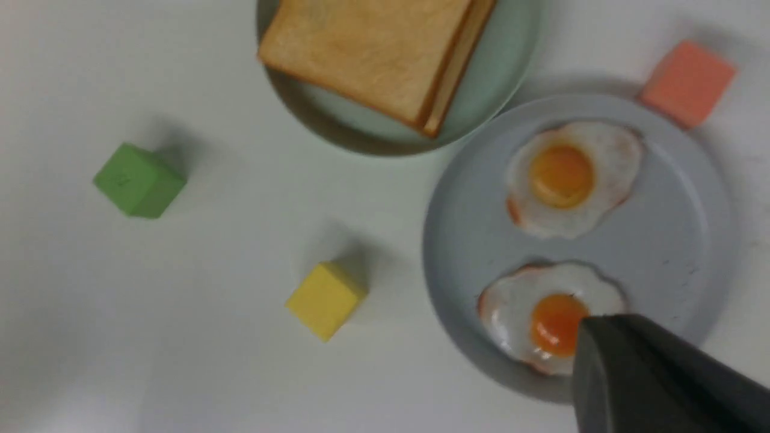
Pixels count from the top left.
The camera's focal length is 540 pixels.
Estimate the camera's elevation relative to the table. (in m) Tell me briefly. The camera is 0.366 m above the table.
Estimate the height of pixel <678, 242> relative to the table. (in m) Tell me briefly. Measured up from the table, pixel <678, 242> is at 0.000 m.
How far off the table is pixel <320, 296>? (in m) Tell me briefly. Relative to the table, the height of pixel <320, 296> is 0.036 m.
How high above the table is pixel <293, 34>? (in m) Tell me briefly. Pixel <293, 34> is 0.037 m above the table.
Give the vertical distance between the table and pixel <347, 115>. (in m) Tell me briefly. Measured up from the table, pixel <347, 115> is at 0.000 m.
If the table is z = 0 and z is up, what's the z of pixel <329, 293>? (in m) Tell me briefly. Pixel <329, 293> is 0.036 m above the table.
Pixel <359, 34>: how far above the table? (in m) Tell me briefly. Relative to the table, the height of pixel <359, 34> is 0.044 m.
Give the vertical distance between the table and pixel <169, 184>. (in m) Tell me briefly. Pixel <169, 184> is 0.017 m above the table.
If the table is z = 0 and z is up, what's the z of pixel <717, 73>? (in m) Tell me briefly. Relative to the table, the height of pixel <717, 73> is 0.036 m.
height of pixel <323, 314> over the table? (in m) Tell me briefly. Relative to the table, the height of pixel <323, 314> is 0.036 m.
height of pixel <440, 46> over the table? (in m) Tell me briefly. Relative to the table, the height of pixel <440, 46> is 0.053 m.
